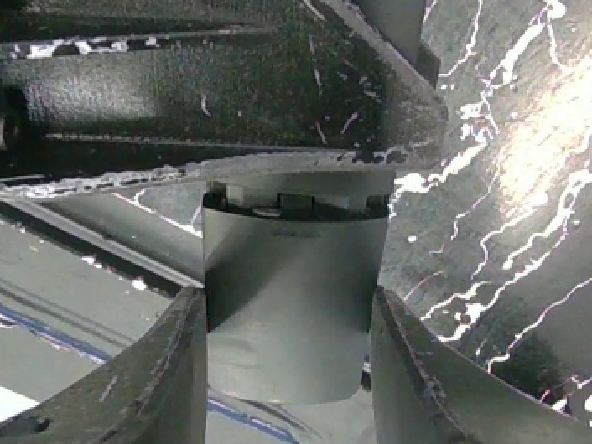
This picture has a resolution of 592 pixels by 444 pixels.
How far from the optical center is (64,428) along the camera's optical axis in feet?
0.240

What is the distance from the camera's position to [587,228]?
0.973 feet

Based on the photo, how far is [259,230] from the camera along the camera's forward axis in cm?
13.5

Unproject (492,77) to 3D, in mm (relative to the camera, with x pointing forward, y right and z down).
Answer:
(264, 79, -58)

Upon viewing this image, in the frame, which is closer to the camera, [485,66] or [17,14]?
[17,14]

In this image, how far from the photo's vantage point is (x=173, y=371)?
0.096m

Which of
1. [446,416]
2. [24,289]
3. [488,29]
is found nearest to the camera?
[446,416]

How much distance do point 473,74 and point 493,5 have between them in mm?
28

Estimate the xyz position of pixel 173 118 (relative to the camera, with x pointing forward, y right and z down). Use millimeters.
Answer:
(110, -20, -17)

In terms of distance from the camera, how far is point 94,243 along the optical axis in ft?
1.108

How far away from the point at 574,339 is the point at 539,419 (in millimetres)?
284

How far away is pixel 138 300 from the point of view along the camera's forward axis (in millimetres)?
348

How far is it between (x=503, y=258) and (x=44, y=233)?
22.7cm

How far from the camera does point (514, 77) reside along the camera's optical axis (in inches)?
10.35

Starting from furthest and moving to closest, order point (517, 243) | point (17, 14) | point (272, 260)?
point (517, 243), point (272, 260), point (17, 14)

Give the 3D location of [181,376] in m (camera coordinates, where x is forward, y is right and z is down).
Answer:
(0.100, -0.017, 0.023)

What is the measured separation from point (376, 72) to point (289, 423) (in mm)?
314

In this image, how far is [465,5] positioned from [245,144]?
17.0 centimetres

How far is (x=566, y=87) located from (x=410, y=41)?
0.178 m

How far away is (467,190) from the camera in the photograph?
29.2cm

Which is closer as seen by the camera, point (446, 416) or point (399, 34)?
point (446, 416)

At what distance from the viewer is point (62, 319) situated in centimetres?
36.0

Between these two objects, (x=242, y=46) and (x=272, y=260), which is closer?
(x=242, y=46)
